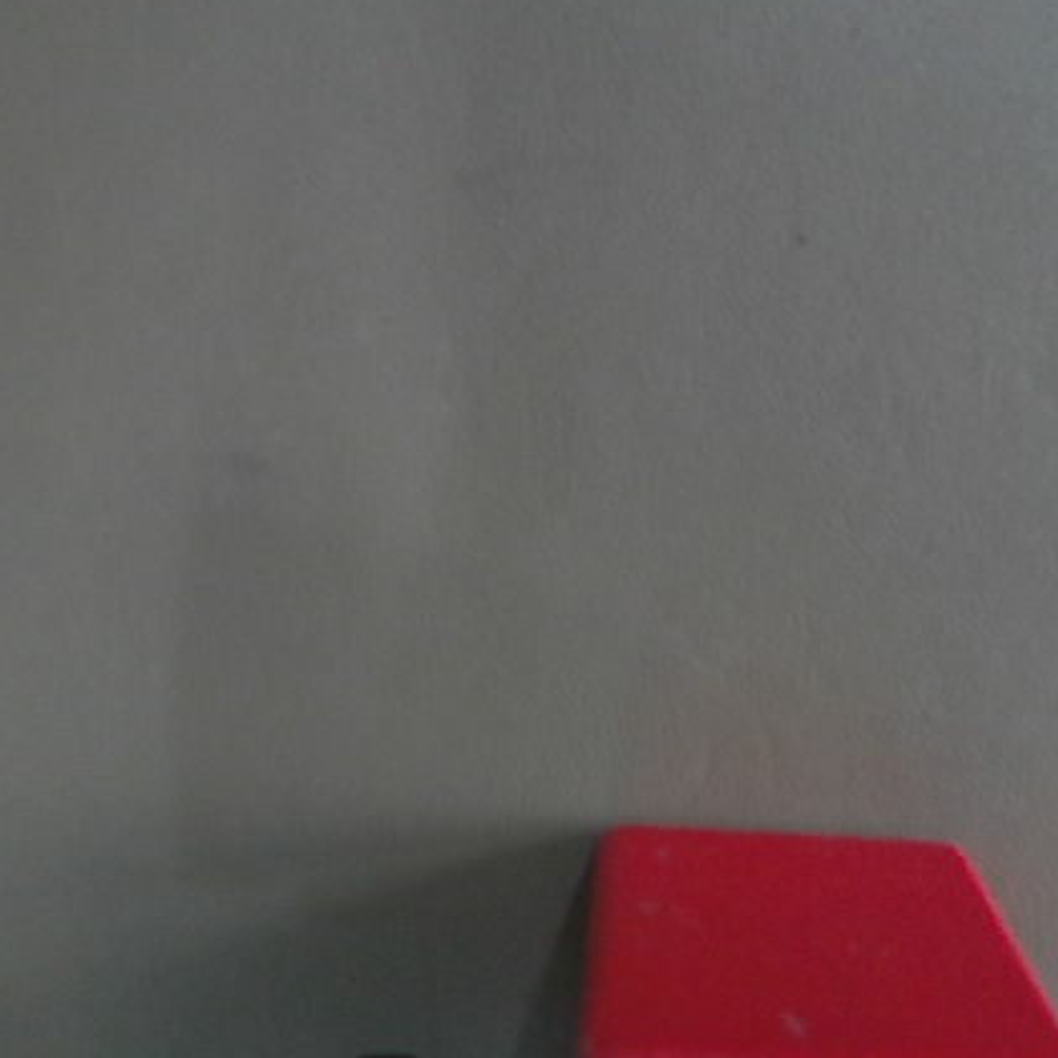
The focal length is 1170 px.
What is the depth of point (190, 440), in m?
0.155
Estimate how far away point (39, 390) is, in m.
0.154
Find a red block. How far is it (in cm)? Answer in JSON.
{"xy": [741, 943], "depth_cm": 13.1}
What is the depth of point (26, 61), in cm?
14.9
